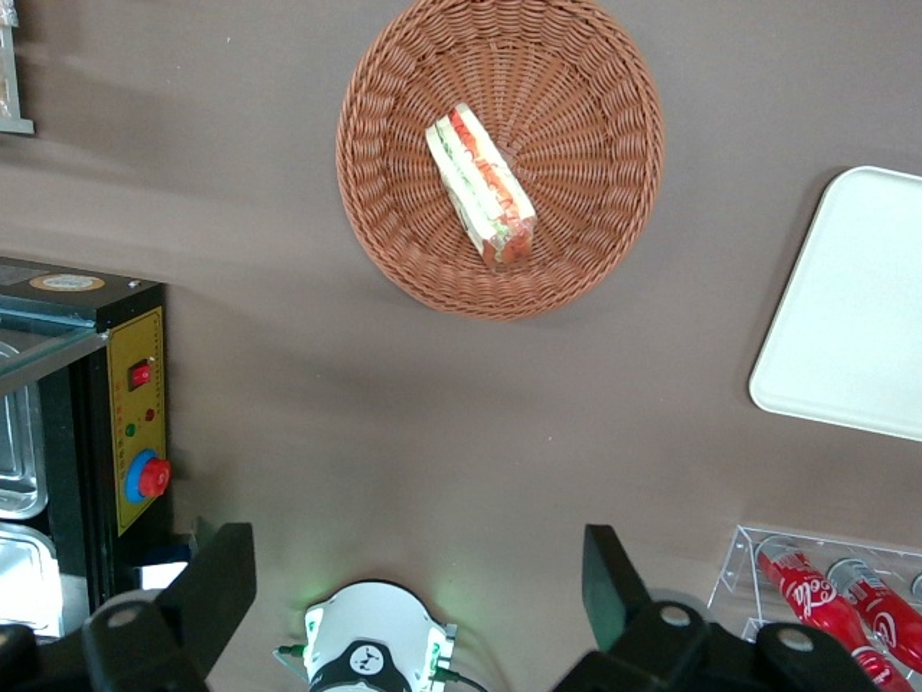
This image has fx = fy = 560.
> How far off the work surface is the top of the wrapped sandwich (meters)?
Around 0.122 m
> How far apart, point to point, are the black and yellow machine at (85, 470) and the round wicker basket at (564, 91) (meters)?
Around 0.582 m
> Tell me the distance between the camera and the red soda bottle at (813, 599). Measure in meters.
Around 0.584 m
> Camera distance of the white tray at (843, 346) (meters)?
Around 0.600 m
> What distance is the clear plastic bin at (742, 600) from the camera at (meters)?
Around 0.715 m
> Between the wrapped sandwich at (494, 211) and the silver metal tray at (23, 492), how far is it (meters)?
Around 0.550 m
